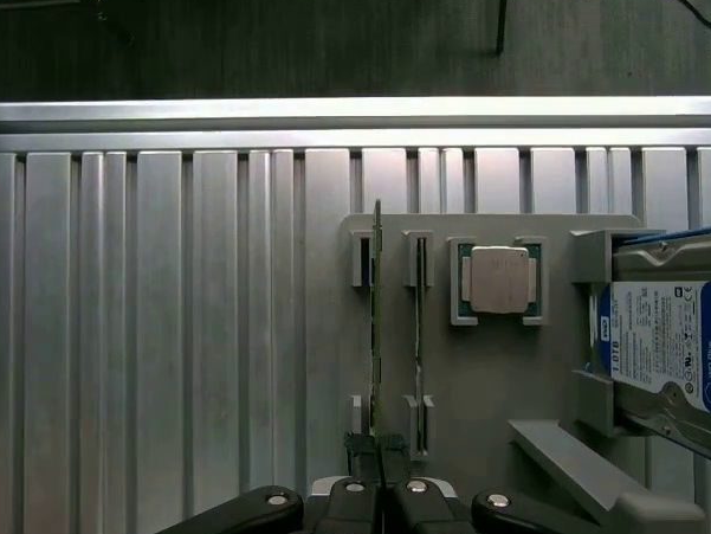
Operator: What's the depth to the point at (399, 449)?
A) 8.0 cm
B) 14.0 cm
C) 4.6 cm
Robot: B) 14.0 cm
Operator: How much farther from the camera is the point at (141, 70) than the point at (356, 366)?
A) 50.3 cm
B) 86.3 cm
Robot: B) 86.3 cm
Operator: I'm trying to figure out if the point at (47, 88) or the point at (178, 364) is closer to the camera. Which?
A) the point at (47, 88)
B) the point at (178, 364)
Robot: B) the point at (178, 364)
Operator: Would the point at (639, 497) be more than 40 cm from the camera in this shot?
A) No
B) Yes
Robot: A) No
Operator: does the point at (366, 335) exceed 73 cm in distance from the camera
A) No
B) Yes
Robot: A) No
Operator: What is the Euclidean distance between the point at (366, 335) and the point at (141, 70)?
A) 60.7 cm
B) 116.2 cm
Robot: B) 116.2 cm
